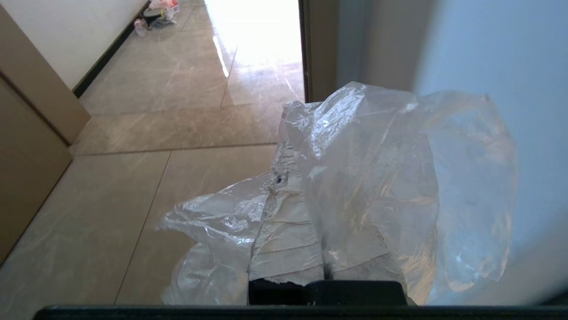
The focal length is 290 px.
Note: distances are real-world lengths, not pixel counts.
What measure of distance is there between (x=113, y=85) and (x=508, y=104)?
1683 mm

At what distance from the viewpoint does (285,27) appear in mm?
1725

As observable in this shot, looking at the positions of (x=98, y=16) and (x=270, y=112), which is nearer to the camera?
(x=270, y=112)

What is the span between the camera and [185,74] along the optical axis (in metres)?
1.48

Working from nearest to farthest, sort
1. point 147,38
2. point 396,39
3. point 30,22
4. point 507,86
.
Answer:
point 507,86
point 396,39
point 30,22
point 147,38

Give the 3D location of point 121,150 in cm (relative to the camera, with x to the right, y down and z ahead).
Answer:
(-65.5, -4.3, 114.5)

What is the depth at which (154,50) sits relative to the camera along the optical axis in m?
1.70

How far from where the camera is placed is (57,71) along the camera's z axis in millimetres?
1340

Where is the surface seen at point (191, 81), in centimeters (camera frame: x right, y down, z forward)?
(-46.4, -39.9, 143.3)

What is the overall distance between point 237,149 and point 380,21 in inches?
26.36

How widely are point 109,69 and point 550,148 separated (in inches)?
74.93

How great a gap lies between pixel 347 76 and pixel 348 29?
13.9 centimetres

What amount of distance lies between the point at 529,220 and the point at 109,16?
85.01 inches

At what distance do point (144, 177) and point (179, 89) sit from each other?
54.1 cm

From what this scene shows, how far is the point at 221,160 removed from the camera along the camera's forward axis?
105.3cm

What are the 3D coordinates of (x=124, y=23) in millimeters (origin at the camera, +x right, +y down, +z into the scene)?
(-1051, -904, 1865)

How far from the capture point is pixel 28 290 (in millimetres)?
799

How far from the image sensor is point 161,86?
143.0 cm

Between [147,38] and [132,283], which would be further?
[147,38]

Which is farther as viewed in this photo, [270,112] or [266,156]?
[270,112]

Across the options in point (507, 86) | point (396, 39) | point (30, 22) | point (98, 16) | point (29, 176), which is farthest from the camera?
point (98, 16)

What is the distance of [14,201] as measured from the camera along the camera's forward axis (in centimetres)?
90.1

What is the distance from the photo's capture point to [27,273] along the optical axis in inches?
32.85
